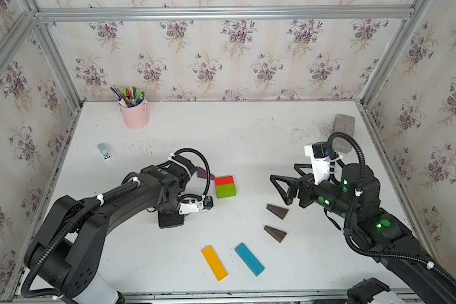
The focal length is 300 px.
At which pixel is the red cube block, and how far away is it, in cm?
(221, 181), 97.1 cm
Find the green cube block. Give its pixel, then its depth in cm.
(223, 191), 95.4 cm
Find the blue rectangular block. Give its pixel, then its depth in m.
(252, 264), 0.827 m
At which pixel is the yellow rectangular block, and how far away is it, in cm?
(213, 260), 83.7 cm
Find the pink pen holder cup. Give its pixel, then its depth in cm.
(135, 117), 109.9 cm
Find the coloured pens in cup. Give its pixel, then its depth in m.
(131, 97), 1.072 m
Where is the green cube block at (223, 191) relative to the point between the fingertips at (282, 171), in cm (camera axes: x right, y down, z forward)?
-14.2, 8.8, 19.1
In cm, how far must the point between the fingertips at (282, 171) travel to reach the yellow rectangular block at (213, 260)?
31.6
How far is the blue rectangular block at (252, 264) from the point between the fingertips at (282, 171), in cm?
27.7
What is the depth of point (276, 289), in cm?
79.6
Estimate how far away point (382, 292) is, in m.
0.650
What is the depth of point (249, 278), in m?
0.816
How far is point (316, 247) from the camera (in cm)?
85.9
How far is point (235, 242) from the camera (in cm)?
86.4
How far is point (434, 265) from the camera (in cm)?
49.7
